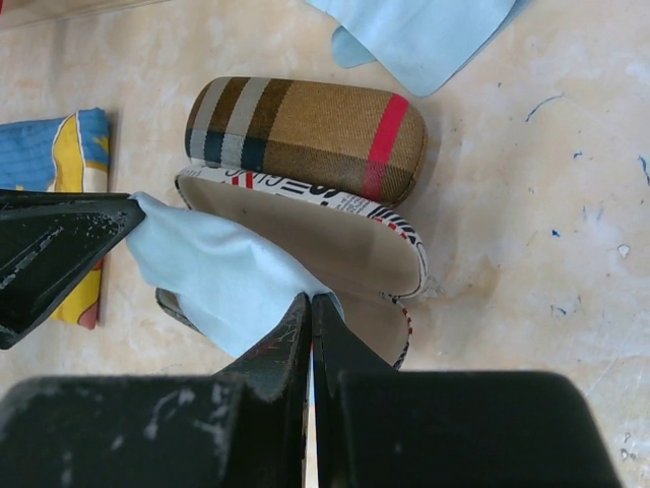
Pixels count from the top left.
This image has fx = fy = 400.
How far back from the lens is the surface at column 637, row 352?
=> Around 6.3 inches.
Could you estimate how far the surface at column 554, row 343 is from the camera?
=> Looks like 6.9 inches.
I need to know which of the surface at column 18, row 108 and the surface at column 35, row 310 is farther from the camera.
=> The surface at column 18, row 108 is farther.
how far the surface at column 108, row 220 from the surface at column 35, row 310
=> It's about 2.1 inches.
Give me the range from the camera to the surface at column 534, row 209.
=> Looks like 7.2 inches.
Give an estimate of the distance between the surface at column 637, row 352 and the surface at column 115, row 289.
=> My estimate is 14.3 inches.
